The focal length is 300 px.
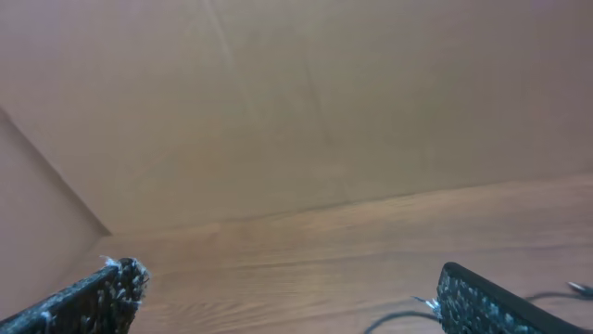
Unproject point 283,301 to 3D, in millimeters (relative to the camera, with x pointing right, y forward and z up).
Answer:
(-21, 578, -263)

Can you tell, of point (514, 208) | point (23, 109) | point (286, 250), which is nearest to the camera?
point (514, 208)

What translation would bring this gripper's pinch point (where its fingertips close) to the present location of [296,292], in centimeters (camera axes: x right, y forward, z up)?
(0.5, 48.9, -21.2)

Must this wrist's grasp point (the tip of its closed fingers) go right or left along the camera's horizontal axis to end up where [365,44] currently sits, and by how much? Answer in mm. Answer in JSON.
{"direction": "right", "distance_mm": 125}

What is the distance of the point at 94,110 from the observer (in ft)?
2.386

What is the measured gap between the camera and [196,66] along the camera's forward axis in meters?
0.606

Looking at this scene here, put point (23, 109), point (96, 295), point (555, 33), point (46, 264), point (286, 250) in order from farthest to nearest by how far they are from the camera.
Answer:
point (46, 264)
point (23, 109)
point (286, 250)
point (555, 33)
point (96, 295)

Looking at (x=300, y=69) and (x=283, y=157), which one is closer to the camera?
(x=300, y=69)

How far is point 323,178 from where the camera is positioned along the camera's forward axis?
70.5 cm

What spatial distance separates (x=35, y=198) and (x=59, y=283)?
26.7 centimetres

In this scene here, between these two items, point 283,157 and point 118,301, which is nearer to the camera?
point 118,301

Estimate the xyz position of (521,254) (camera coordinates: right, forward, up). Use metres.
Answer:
(0.373, 0.488, -0.146)

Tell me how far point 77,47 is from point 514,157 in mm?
924

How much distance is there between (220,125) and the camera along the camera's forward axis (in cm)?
67.9

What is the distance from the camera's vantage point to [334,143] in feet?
2.121

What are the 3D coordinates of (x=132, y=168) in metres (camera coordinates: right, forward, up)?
(-0.443, 0.818, -0.007)

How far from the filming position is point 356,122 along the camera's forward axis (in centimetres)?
60.9

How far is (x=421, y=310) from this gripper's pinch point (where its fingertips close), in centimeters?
47.2

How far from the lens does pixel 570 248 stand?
0.469 metres

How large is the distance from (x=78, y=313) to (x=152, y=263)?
86.3 cm

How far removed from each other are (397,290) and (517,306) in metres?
0.502

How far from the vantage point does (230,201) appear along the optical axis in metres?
0.814

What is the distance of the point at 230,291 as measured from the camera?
2.116 ft

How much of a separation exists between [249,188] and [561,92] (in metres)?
0.651

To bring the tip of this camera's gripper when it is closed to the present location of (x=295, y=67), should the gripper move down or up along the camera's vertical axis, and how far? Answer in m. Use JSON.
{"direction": "up", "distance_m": 0.221}

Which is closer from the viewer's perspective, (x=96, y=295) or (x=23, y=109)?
(x=96, y=295)

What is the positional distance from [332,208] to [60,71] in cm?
70.8
